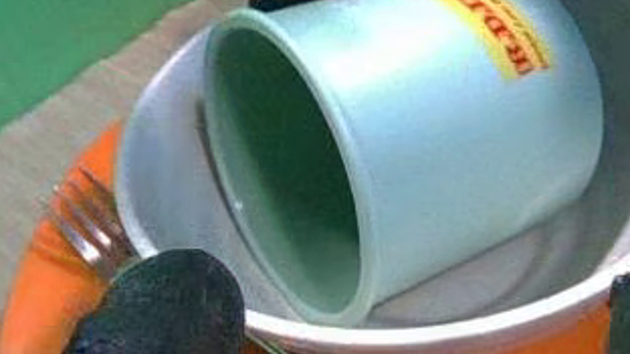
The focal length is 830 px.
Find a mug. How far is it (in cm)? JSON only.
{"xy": [398, 124], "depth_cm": 18.7}
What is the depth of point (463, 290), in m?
0.237
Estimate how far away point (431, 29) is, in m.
0.196
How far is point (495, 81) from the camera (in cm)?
19.7
